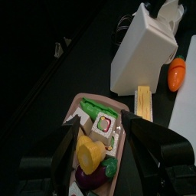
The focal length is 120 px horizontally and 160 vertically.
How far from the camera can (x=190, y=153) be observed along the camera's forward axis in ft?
0.235

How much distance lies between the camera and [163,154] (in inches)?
2.81

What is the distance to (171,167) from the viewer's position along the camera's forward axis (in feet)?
0.233

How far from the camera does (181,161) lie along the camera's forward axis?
7.1cm

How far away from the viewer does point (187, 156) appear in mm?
72

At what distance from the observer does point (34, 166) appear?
69 millimetres

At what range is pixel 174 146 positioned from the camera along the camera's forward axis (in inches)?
2.87
